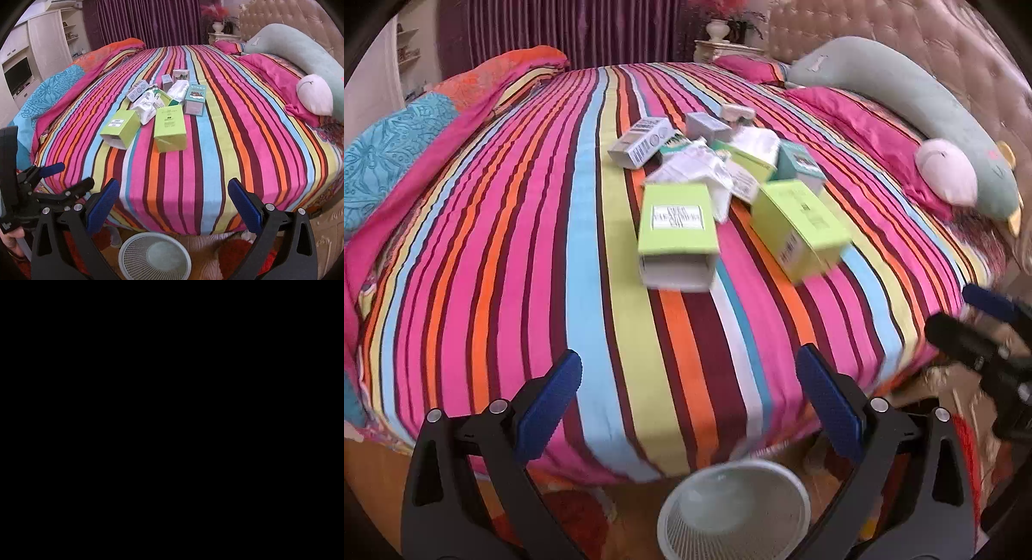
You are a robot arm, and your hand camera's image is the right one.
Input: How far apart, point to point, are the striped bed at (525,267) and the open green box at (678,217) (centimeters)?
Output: 14.8 cm.
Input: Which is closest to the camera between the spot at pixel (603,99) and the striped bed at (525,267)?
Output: The striped bed at (525,267).
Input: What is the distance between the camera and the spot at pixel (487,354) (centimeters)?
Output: 16.3 cm.
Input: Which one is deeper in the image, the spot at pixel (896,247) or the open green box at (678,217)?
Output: The spot at pixel (896,247).
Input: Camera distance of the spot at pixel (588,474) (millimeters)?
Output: 175 mm.
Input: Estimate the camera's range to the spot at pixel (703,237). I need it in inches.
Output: 7.0 in.
